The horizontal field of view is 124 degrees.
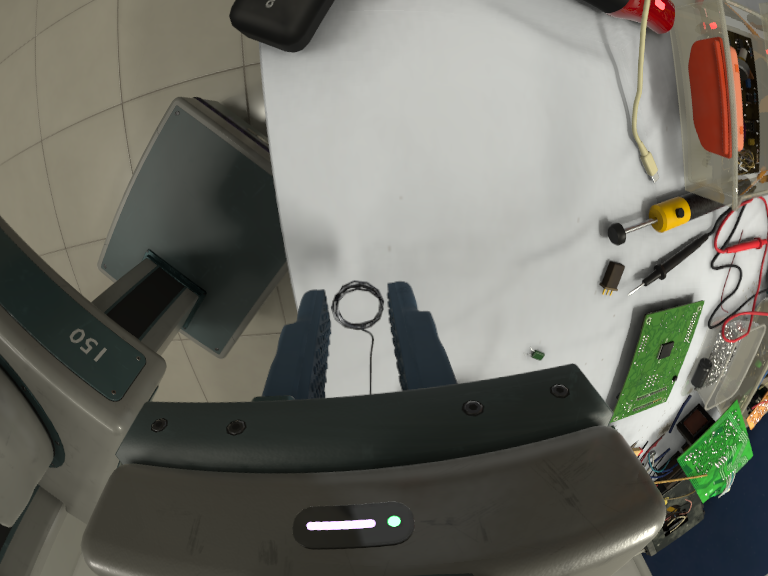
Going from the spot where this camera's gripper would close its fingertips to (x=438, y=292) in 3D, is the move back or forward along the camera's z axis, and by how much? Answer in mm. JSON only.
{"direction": "forward", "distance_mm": 53}

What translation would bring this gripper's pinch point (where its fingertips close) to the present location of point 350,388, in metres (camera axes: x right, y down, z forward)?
(-0.012, 0.064, 0.082)

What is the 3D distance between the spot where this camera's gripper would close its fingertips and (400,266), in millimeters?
53

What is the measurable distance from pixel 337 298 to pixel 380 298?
19 millimetres

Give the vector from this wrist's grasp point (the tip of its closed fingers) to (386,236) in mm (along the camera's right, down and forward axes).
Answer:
(13, -37, 35)

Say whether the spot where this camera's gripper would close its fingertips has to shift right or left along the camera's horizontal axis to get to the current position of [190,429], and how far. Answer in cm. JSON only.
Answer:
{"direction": "left", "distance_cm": 3.1}

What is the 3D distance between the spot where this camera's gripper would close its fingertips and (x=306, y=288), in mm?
58

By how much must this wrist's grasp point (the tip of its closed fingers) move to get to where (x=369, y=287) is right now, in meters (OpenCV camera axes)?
(0.006, -0.008, -0.007)

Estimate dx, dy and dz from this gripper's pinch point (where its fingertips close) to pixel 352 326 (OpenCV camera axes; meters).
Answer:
(-0.003, 0.010, 0.000)

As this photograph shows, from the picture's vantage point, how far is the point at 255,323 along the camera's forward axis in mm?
1080

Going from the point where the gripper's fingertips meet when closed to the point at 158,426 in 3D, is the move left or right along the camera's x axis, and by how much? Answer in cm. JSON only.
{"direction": "left", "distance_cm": 4.0}

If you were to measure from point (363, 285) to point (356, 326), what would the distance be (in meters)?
0.023

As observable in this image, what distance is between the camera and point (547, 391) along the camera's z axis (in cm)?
7.0

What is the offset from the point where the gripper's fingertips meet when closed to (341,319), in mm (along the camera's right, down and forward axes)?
(-8, 7, 0)

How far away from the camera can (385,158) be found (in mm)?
180

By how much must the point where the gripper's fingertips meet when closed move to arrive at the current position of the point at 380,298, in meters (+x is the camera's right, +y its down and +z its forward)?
(0.010, -0.003, -0.004)

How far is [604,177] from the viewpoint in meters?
0.190

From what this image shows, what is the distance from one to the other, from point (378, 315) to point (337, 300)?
0.021 metres

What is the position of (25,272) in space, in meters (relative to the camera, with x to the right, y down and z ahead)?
(-0.290, -0.013, 0.180)

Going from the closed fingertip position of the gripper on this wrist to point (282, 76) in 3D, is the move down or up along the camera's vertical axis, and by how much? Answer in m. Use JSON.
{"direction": "up", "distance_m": 0.117}
